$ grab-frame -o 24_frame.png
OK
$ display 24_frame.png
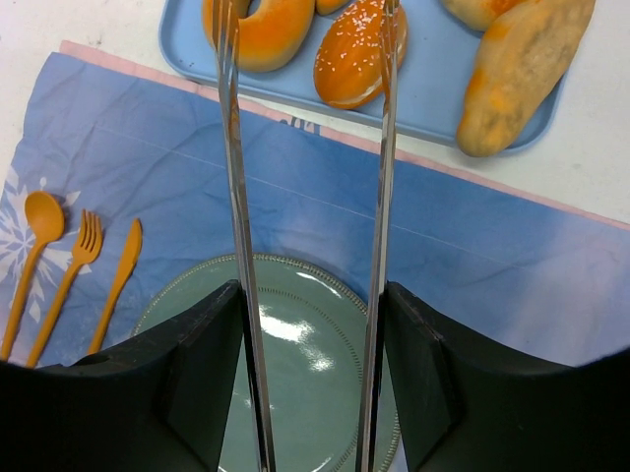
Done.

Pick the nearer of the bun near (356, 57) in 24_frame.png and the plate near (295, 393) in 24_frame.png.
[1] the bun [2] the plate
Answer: [1] the bun
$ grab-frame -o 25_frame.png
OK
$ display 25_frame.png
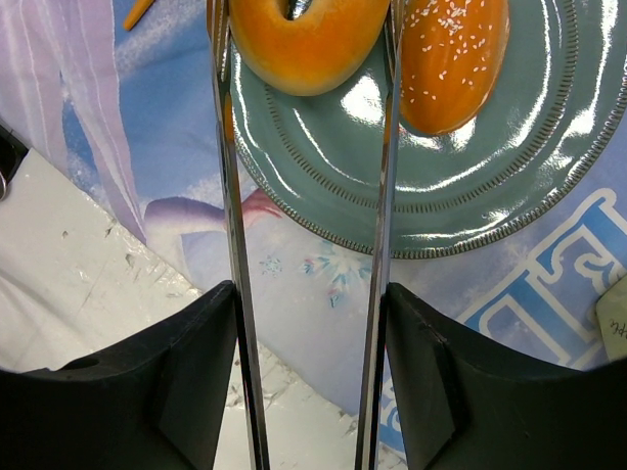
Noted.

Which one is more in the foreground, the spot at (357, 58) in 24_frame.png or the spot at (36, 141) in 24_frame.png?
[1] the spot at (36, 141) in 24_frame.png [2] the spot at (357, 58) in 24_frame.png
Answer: [2] the spot at (357, 58) in 24_frame.png
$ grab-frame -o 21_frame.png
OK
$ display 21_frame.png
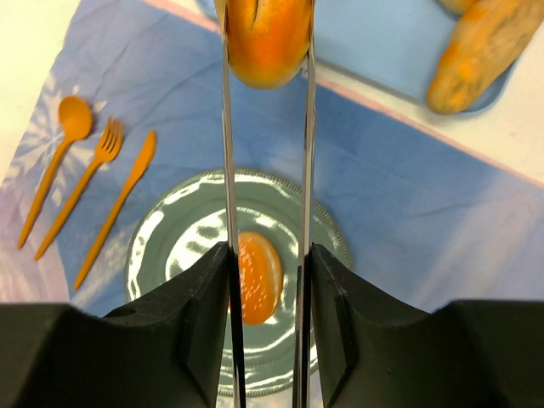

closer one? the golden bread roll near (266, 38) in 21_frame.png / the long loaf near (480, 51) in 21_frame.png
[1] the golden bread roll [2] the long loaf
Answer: [1] the golden bread roll
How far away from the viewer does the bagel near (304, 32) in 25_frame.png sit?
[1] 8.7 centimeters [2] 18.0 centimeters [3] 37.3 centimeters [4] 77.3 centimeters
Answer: [2] 18.0 centimeters
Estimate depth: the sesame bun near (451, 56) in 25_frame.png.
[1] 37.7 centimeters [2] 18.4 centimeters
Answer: [2] 18.4 centimeters
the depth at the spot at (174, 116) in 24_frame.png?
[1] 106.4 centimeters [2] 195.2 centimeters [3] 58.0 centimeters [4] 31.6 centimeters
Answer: [4] 31.6 centimeters
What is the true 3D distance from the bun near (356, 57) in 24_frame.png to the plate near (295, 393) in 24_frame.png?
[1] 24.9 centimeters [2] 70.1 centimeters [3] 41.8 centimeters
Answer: [1] 24.9 centimeters
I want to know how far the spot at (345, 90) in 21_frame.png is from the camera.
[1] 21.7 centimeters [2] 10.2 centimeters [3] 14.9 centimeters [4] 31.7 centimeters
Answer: [4] 31.7 centimeters
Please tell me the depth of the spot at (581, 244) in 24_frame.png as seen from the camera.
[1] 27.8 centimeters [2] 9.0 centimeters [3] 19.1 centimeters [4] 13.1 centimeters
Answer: [1] 27.8 centimeters
